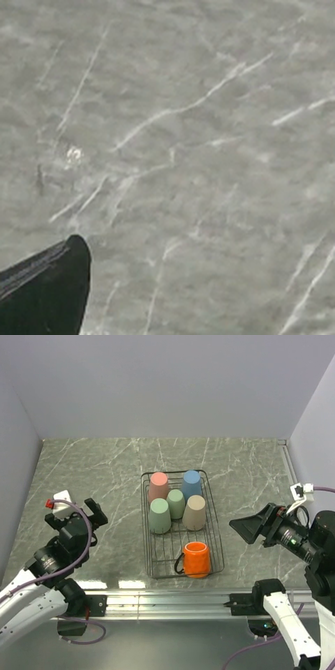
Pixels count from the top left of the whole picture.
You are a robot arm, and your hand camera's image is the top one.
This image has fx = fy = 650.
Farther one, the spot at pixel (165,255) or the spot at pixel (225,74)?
The spot at pixel (225,74)

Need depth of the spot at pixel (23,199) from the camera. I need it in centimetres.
Approx. 38.2 centimeters

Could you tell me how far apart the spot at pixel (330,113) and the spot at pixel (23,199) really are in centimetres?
Approx. 20.0 centimeters

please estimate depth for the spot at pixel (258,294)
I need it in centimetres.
Approx. 36.4 centimeters

